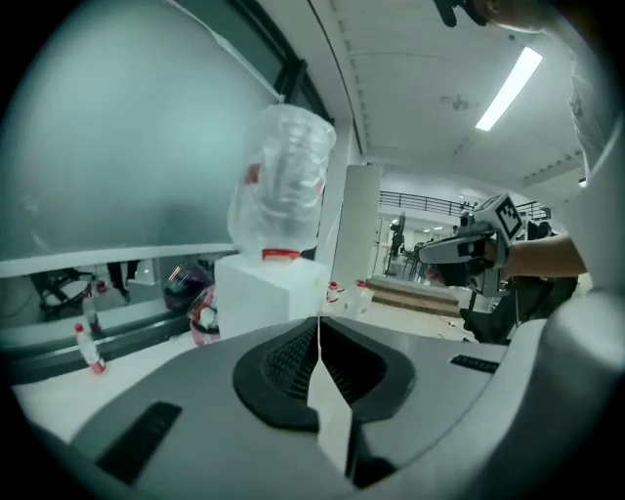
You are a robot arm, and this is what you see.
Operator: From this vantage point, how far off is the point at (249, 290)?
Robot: 338 millimeters
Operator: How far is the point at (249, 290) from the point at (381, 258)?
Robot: 1827 millimeters
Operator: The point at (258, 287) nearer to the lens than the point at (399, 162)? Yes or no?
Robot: yes
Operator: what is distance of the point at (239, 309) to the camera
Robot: 361 millimeters
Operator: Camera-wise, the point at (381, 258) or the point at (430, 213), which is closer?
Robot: the point at (381, 258)
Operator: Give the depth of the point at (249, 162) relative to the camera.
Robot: 333 millimeters
